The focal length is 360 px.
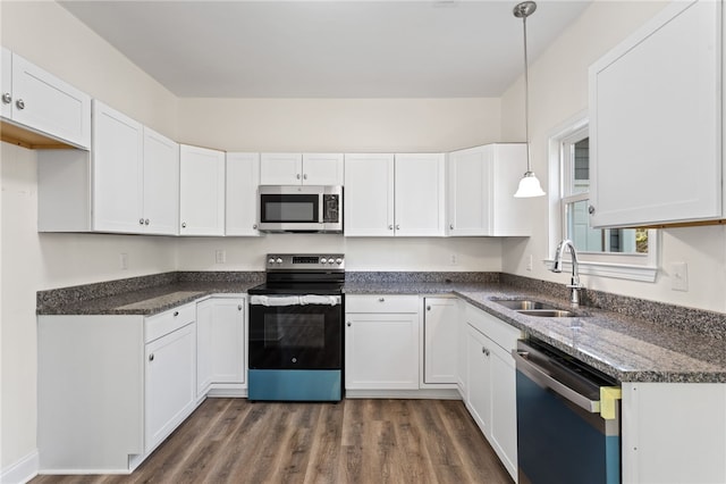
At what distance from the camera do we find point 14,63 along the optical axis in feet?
4.99

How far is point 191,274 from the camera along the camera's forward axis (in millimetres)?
3441

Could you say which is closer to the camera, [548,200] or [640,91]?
[640,91]

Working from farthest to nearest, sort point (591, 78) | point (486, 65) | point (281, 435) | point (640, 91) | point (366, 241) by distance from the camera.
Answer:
point (366, 241)
point (486, 65)
point (281, 435)
point (591, 78)
point (640, 91)

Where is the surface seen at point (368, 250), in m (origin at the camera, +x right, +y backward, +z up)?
(0.05, -3.48, -0.08)

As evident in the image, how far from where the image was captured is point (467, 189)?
305cm

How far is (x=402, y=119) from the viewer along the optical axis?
3.48 meters

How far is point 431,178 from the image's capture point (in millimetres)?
3189

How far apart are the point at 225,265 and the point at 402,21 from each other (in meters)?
2.58

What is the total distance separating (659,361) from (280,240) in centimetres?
294

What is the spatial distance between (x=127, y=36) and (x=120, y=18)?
221 millimetres

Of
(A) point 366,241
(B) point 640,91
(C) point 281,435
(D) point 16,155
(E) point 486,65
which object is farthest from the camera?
(A) point 366,241

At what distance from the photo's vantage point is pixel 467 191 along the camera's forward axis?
3.05 meters

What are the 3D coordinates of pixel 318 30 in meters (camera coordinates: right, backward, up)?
(-0.30, -2.34, 1.40)

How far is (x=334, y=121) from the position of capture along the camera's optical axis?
11.4ft

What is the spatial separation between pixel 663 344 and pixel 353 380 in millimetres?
2106

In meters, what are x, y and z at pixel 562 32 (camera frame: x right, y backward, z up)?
(1.33, -2.38, 1.40)

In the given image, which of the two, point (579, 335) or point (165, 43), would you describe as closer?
point (579, 335)

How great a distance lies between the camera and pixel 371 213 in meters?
3.20

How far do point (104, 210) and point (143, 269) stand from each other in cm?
103

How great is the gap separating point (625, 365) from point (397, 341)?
193 cm

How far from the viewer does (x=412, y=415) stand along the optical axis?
8.69 ft

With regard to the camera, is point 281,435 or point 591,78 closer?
point 591,78
